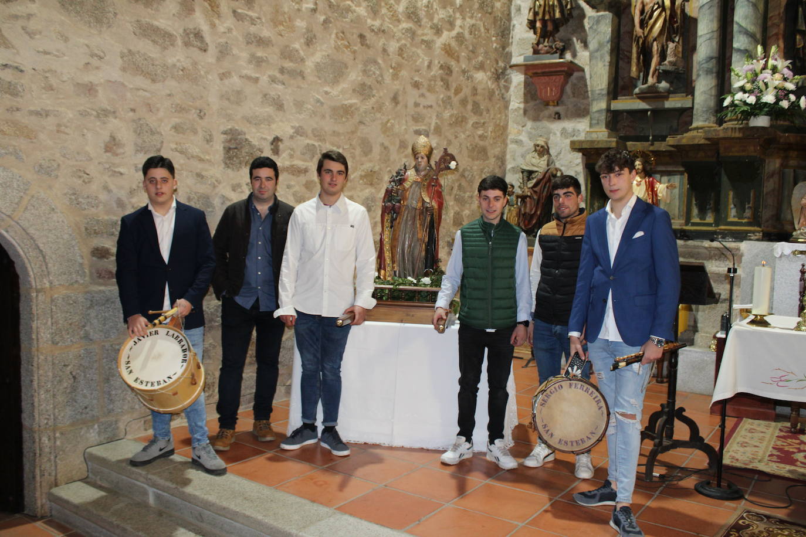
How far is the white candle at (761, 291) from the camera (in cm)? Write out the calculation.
Edge pixels: (763, 260), (759, 315)
True size ≈ 28.6 cm
Size in the image = √((763 − 759)² + (315 − 260)²) = 55 px
Focal length ≈ 650 px
Depth = focal length × true size ÷ size in the image = 650 × 28.6 ÷ 55 = 338.0 cm
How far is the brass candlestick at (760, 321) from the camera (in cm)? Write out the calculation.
Edge pixels: (747, 322), (770, 324)
True size ≈ 12.3 cm
Size in the image = √((770 − 747)² + (324 − 322)²) = 23 px
Depth = focal length × true size ÷ size in the image = 650 × 12.3 ÷ 23 = 347.6 cm
